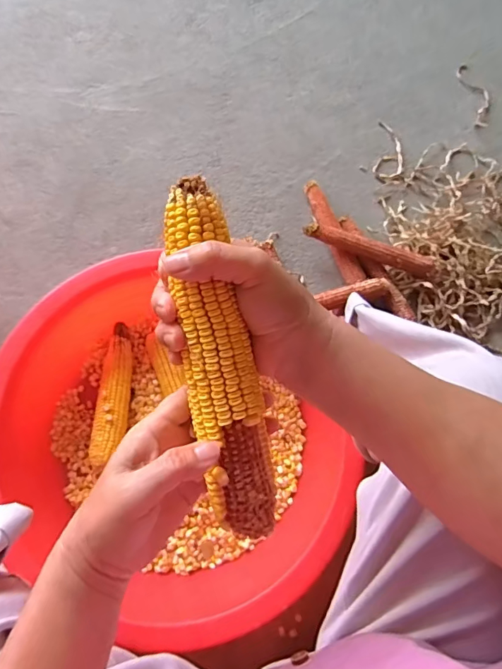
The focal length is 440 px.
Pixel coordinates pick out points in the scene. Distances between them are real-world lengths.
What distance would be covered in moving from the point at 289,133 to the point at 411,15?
17.33 inches

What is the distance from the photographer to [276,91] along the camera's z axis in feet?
3.035

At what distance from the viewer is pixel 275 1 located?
98.8 centimetres

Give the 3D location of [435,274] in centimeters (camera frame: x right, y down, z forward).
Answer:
(33.0, -11.2, 82.0)

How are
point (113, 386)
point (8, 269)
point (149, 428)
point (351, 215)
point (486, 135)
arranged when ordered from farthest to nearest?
point (486, 135)
point (351, 215)
point (8, 269)
point (113, 386)
point (149, 428)

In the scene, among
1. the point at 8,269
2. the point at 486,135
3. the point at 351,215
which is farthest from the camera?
the point at 486,135

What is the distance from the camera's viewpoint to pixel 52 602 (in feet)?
0.833

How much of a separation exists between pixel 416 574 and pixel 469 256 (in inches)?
25.35

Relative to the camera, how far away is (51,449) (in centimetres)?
69.3

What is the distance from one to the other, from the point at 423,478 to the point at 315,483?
1.473 ft

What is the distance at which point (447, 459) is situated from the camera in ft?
0.884

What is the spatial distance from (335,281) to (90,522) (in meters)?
0.671

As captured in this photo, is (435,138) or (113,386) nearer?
(113,386)

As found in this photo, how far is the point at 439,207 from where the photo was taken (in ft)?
2.869

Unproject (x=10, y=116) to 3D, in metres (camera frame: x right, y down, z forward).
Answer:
(-0.500, -0.453, 0.856)

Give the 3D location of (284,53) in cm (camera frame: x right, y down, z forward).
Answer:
(7.2, -62.4, 95.6)

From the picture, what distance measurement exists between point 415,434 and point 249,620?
41.4cm

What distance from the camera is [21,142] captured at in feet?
2.779

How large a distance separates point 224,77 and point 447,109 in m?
0.487

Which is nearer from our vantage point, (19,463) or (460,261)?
(19,463)

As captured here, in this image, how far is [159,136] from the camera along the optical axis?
88.1 cm

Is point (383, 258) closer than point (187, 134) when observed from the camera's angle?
Yes

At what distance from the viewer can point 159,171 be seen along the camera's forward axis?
0.861 metres
